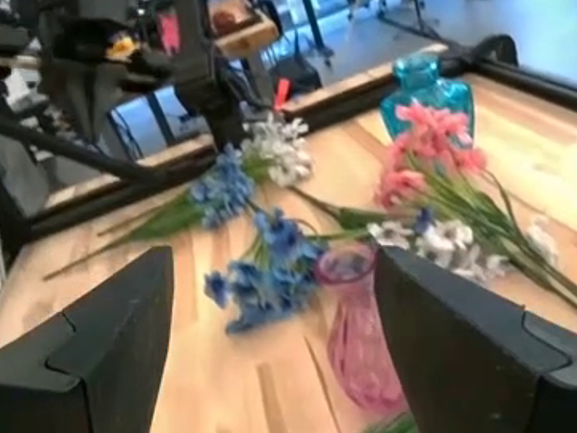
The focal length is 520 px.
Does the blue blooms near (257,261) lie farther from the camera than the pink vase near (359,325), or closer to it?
farther
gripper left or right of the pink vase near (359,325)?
left
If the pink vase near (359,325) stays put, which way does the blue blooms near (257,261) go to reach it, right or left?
right
